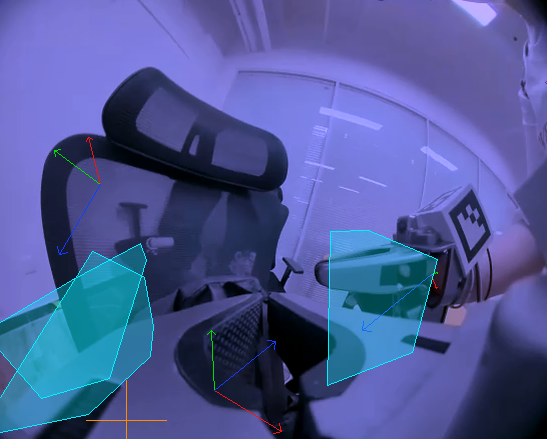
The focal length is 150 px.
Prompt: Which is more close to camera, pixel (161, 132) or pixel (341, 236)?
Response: Pixel (161, 132).

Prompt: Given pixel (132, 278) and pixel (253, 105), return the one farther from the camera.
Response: Pixel (253, 105).

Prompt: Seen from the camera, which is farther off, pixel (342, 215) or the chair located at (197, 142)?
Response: Pixel (342, 215).

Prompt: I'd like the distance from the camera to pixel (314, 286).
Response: 4.4 ft.

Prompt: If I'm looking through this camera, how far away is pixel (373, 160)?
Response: 4.0 ft.

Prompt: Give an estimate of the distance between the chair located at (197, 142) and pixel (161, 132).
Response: 0.2 ft.

